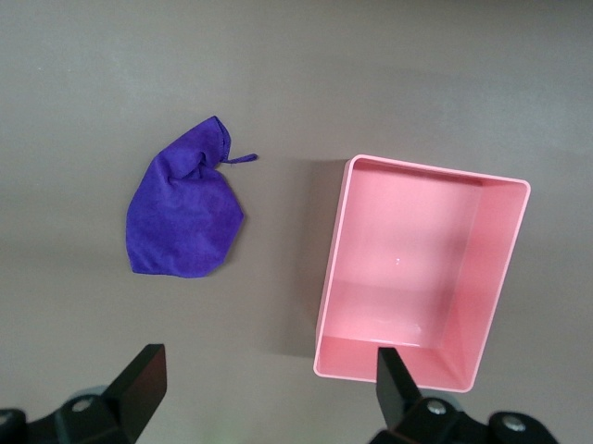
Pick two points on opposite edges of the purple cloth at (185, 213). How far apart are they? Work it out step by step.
Physical span ≈ 25.8 cm
Edges: (157, 273), (226, 129)
Apparent span = √((226 - 157)² + (273 - 129)²) = 160 px
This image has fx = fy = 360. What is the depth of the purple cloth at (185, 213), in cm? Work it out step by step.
Distance = focal length · physical span / apparent span = 360 · 25.8 / 160 = 58.0 cm
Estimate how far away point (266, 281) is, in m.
0.59
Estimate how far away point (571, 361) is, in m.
0.64
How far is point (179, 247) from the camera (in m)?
0.57
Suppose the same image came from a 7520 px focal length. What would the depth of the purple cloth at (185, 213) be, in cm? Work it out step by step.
Distance = focal length · physical span / apparent span = 7520 · 25.8 / 160 = 1212.6 cm
